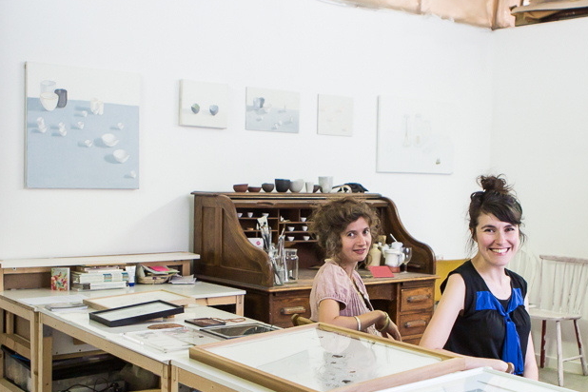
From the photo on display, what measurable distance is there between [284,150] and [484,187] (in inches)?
93.3

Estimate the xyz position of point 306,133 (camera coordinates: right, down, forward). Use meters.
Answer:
(0.09, -0.40, 5.15)

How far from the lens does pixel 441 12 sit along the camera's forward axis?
5.86 meters

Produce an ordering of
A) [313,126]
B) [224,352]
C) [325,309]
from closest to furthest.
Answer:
[224,352]
[325,309]
[313,126]

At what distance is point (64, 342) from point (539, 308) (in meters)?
3.27

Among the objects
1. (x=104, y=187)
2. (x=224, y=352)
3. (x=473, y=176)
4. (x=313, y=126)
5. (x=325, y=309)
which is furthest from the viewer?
(x=473, y=176)

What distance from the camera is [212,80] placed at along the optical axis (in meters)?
4.76

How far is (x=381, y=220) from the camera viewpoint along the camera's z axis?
5142mm

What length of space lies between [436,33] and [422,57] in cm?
22

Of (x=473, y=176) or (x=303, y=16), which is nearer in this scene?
(x=303, y=16)

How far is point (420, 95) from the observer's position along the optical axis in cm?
574

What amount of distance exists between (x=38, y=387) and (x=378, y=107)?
118 inches

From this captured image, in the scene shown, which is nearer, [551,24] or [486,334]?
[486,334]

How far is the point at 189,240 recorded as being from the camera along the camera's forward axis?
471 cm

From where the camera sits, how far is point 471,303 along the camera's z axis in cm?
269

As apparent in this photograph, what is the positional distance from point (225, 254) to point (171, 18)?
4.50 feet

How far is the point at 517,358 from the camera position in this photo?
2.70 m

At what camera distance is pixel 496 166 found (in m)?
6.14

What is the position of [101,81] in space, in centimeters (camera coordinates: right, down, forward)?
(-101, -60, 435)

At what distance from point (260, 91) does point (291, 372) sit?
307cm

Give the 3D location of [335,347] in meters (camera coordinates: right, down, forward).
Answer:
(0.13, 0.46, 2.35)

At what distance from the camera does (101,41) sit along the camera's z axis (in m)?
4.38

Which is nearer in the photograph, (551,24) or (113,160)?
(113,160)
